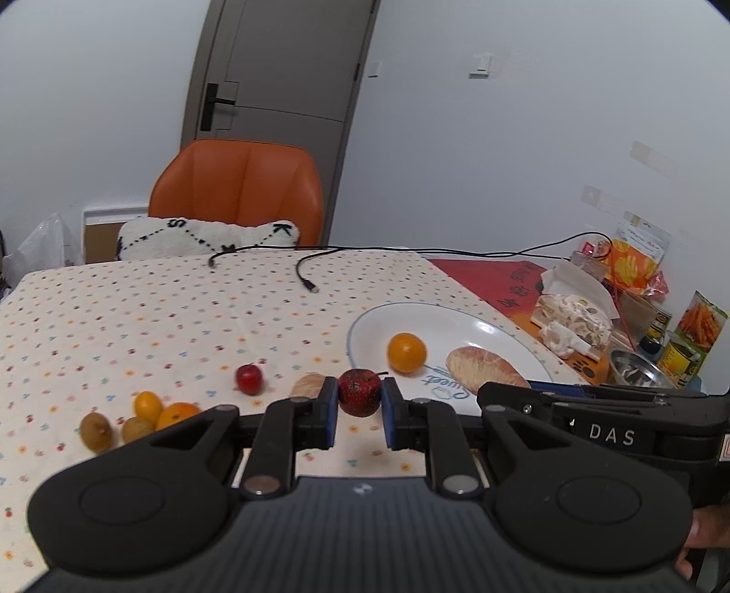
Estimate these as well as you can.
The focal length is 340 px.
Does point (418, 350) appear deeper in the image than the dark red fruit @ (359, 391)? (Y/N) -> Y
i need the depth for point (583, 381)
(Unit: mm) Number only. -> 369
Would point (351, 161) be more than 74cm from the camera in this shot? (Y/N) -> Y
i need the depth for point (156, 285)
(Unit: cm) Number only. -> 37.8
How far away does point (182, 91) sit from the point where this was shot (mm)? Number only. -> 1179
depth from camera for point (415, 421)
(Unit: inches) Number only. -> 4.1
